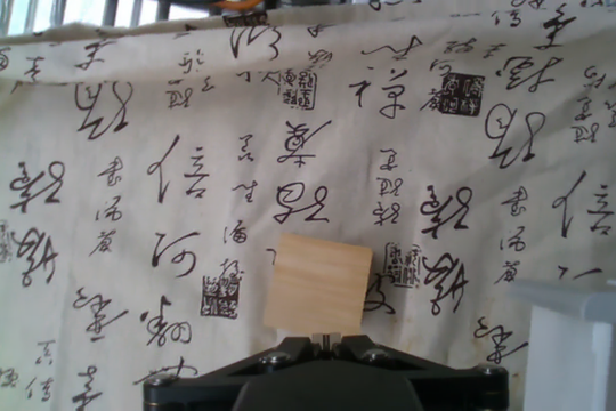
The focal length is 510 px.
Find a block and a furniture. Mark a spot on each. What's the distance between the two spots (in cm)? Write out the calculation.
Block: at (317, 284), depth: about 32.1 cm
Furniture: at (612, 336), depth: about 19.1 cm
Offset in the image plane: about 11.3 cm
Depth offset = 32.1 - 19.1 = 13.0 cm
Distance = sqrt(offset in the image plane^2 + depth offset^2) = sqrt(11.3^2 + 13.0^2) = 17.2 cm
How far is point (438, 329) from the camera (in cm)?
36.5
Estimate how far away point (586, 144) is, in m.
0.380
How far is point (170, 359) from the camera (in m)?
0.370
